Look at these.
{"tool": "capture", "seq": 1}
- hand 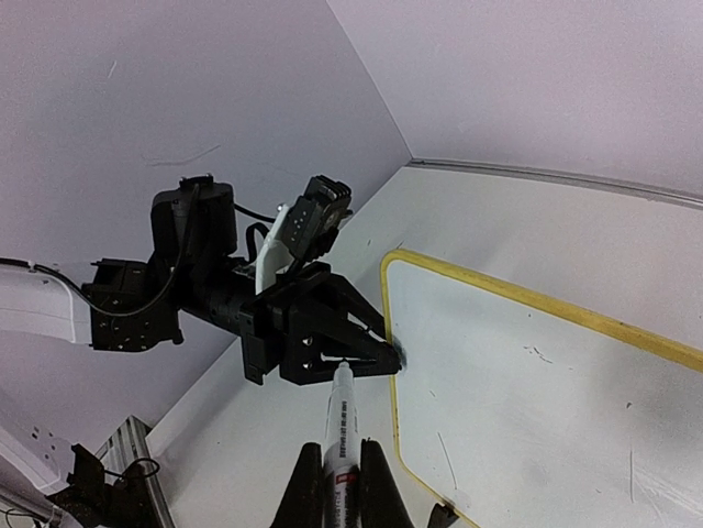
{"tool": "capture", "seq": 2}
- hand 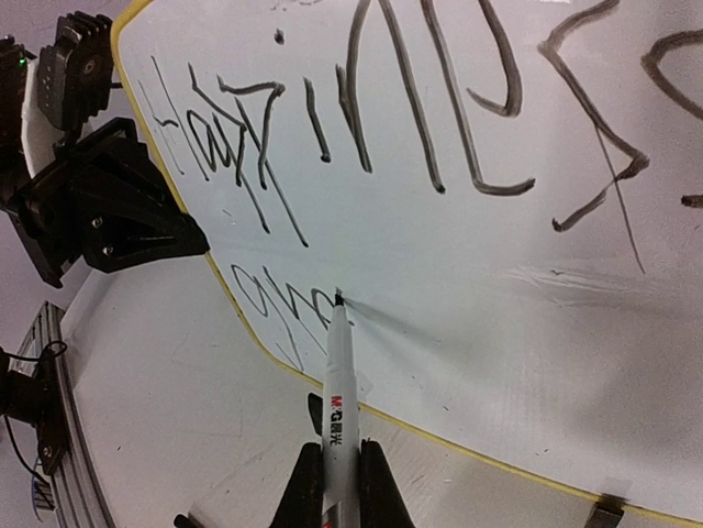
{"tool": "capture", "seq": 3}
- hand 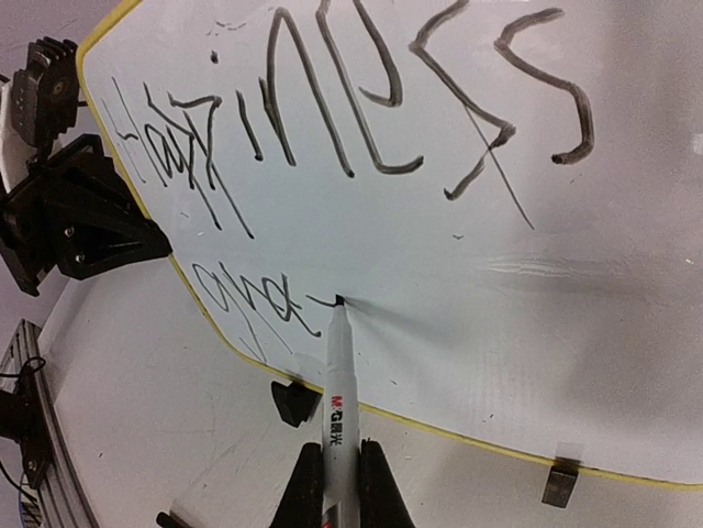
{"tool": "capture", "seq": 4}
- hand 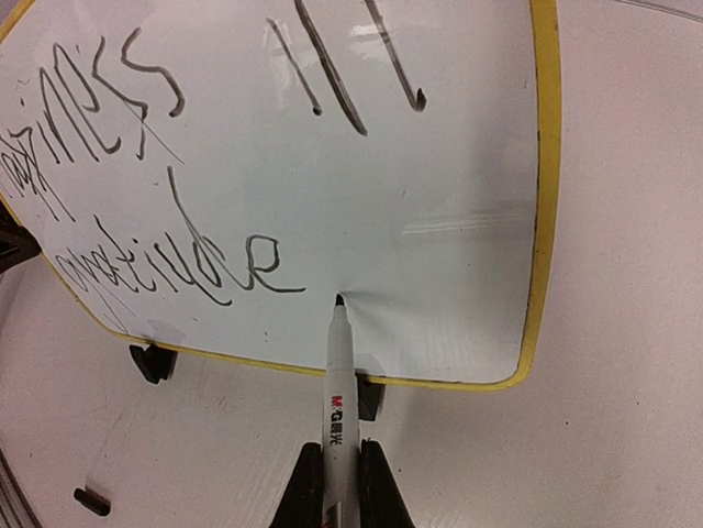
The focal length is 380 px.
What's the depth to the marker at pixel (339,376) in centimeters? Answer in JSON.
{"result_cm": 10.7}
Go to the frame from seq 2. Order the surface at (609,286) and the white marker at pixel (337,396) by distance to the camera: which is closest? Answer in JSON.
{"result": "surface at (609,286)"}
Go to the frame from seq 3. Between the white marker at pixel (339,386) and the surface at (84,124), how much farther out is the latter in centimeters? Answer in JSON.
{"result_cm": 35.3}
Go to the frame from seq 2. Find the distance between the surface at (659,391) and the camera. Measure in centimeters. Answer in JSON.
{"result_cm": 7.2}
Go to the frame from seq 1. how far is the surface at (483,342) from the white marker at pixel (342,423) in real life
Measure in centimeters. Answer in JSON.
{"result_cm": 9.7}
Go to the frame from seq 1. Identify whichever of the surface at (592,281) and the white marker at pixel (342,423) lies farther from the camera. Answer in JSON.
{"result": "surface at (592,281)"}
